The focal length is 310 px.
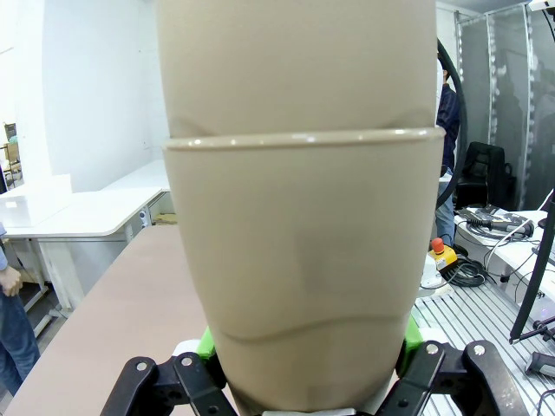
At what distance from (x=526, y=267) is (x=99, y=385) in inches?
41.15

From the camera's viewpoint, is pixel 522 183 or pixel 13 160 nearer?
pixel 13 160

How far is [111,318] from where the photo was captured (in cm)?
52.8

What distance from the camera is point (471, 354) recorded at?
0.282ft

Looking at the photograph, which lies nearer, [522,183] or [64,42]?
[64,42]

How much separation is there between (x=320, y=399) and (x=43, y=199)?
1.471 m

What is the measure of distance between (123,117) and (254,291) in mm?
3006

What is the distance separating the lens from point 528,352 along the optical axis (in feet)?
1.676

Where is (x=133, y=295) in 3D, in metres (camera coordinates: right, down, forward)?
(-0.310, 0.173, 0.610)

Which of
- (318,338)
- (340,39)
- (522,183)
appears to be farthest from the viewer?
(522,183)

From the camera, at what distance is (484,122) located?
296.6 cm

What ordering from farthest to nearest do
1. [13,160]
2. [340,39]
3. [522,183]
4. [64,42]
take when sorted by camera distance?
1. [522,183]
2. [13,160]
3. [64,42]
4. [340,39]

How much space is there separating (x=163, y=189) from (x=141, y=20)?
96.92 inches

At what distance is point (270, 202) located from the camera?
0.065m

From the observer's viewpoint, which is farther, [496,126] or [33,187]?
[496,126]

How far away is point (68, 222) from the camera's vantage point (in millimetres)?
1070

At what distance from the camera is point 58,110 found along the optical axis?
156.9 centimetres

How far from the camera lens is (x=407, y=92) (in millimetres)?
61

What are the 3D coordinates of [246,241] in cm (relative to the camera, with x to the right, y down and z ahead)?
(-0.7, 0.6, 7.0)

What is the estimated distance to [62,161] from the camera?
1.665m

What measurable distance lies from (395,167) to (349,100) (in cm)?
1.7

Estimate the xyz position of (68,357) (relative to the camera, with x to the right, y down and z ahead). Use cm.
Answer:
(-35.6, 24.3, 41.0)

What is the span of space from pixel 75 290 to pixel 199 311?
1909mm
